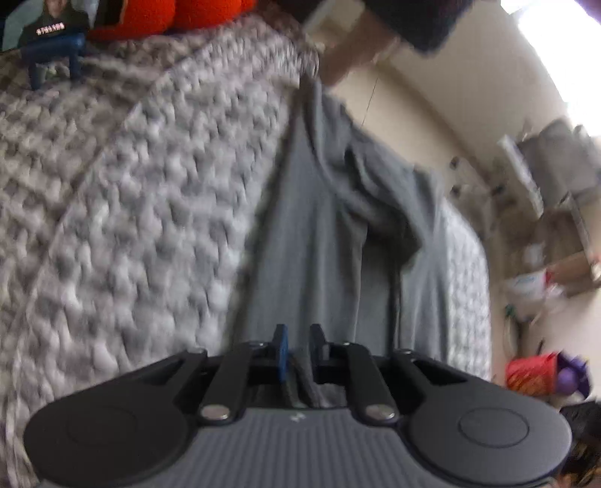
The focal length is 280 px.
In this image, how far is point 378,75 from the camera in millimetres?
1510

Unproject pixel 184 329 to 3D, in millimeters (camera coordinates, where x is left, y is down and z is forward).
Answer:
(76, 44, 176)

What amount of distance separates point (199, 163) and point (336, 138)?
17.9cm

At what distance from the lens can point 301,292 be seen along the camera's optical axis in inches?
8.87

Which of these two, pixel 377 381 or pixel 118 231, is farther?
pixel 118 231

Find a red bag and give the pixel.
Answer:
(533, 372)

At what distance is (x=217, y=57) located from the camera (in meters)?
0.276

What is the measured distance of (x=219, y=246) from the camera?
0.208 meters

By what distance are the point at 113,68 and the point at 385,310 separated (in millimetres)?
390

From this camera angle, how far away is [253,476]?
0.127 ft

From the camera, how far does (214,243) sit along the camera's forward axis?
0.206m

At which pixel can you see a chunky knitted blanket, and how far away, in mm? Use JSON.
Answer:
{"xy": [150, 188], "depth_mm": 191}

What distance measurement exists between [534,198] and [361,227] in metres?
1.499

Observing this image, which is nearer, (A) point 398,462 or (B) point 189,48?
(A) point 398,462

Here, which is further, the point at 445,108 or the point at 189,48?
the point at 445,108

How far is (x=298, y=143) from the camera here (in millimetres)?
270

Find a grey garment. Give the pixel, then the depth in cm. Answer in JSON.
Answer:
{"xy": [319, 225], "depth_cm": 25.6}

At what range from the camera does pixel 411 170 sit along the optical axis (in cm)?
38.6

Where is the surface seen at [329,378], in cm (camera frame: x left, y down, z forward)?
(-1.3, 4.4, 10.1)

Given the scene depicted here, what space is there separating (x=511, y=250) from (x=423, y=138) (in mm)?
1124
